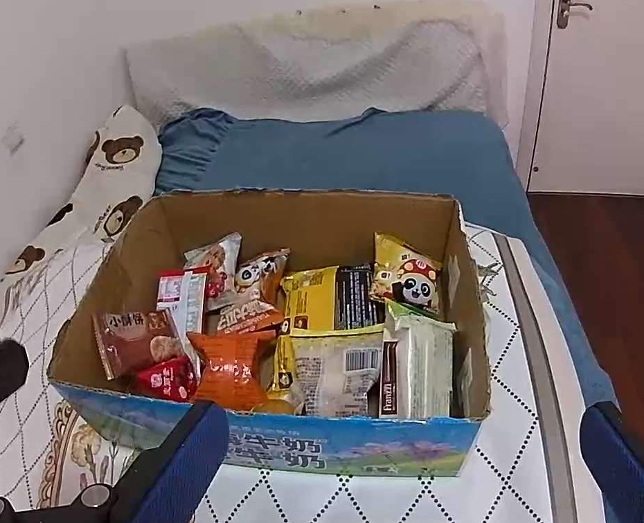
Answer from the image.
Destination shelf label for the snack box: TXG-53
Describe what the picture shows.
A cardboard box holding assorted packaged snacks sits on a patterned white cloth in front of a blue-covered bed, with a bear-print pillow to the left and a door in the background.

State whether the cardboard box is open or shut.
The cardboard box is open at the top.

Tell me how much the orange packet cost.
Can't tell its price from the photo.

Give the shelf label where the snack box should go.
TXG-53

I want the one farther from the camera, the orange packet at x=228, y=362 or the open cardboard box at x=294, y=220.
The open cardboard box.

For the log: distance between the open cardboard box at x=294, y=220 and point x=540, y=165?
~70.2 inches.

